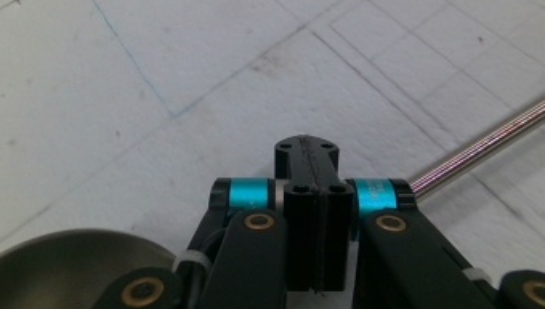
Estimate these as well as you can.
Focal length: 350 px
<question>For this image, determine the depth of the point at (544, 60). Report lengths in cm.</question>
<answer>11</answer>
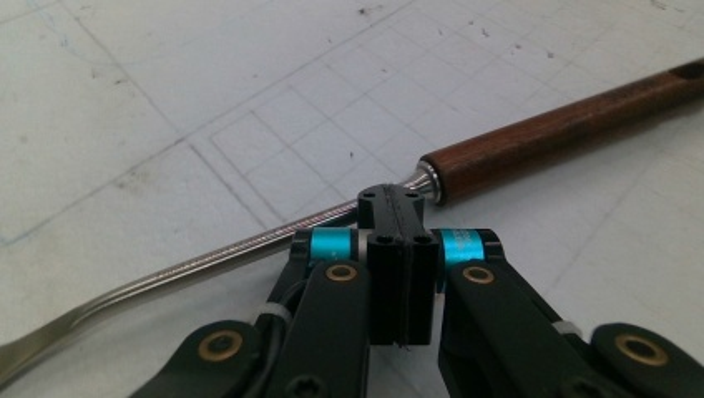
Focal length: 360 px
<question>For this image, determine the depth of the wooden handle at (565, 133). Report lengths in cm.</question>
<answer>12</answer>
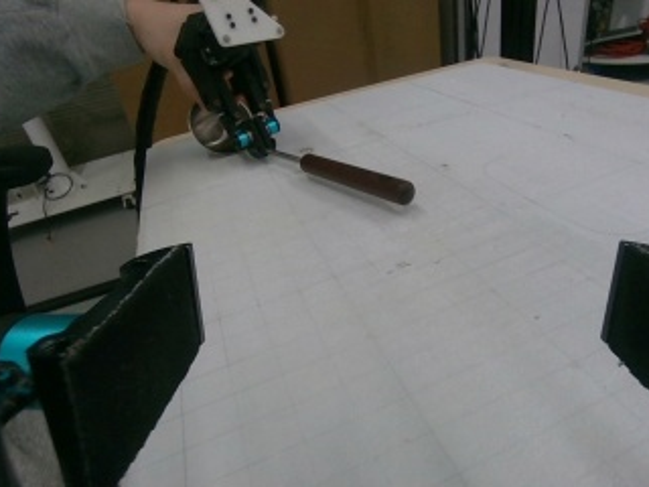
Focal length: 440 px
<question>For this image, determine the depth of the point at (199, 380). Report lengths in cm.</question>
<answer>22</answer>
